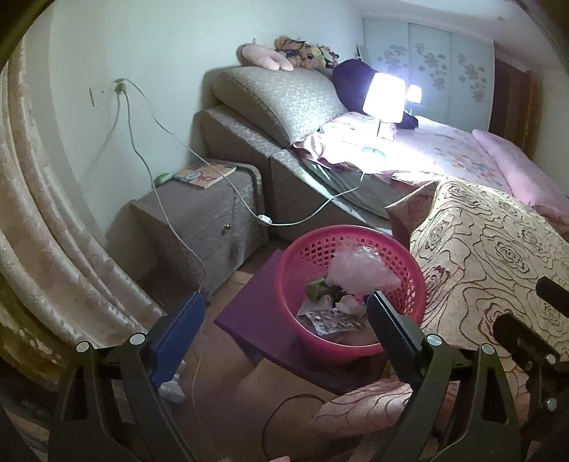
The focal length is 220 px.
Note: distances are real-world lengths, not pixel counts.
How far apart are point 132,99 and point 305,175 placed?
79.1 cm

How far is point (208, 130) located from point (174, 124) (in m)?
0.172

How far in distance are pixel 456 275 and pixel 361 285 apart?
14.8 cm

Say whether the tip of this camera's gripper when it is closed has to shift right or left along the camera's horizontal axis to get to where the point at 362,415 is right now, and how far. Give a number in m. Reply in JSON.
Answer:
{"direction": "right", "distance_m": 0.075}

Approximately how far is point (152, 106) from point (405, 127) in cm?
154.3

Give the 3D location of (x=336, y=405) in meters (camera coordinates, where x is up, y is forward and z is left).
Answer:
(-0.187, 0.187, -0.058)

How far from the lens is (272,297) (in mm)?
468

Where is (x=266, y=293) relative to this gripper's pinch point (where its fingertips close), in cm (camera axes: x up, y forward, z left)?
(-8.9, 34.6, 4.0)

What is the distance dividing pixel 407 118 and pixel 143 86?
63.52 inches

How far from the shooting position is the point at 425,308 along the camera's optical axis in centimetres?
22.5

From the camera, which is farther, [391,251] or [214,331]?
[214,331]

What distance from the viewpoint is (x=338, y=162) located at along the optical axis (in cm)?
81.8

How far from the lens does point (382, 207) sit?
76.6 cm

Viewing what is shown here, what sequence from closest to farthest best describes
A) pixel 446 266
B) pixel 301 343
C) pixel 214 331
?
pixel 446 266, pixel 301 343, pixel 214 331

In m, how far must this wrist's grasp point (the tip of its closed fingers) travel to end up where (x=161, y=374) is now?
0.085

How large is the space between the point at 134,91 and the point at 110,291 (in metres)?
0.750

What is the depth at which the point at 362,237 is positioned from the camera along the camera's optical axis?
13.57 inches

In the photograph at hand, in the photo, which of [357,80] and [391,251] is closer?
[391,251]

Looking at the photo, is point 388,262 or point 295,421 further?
point 295,421

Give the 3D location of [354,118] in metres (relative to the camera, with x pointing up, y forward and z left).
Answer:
(0.698, 1.119, -0.412)

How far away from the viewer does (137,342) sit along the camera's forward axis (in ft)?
0.207

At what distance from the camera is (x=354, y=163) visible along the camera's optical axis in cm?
79.8

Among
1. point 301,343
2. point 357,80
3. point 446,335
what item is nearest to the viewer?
point 446,335

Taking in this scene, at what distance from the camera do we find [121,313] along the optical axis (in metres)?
0.410

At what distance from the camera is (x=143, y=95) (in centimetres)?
61.5

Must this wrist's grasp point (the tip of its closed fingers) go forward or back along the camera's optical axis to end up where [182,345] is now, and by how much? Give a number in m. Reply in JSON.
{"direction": "back", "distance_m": 0.050}

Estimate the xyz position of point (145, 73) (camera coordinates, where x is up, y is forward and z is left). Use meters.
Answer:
(0.666, 0.570, 0.567)
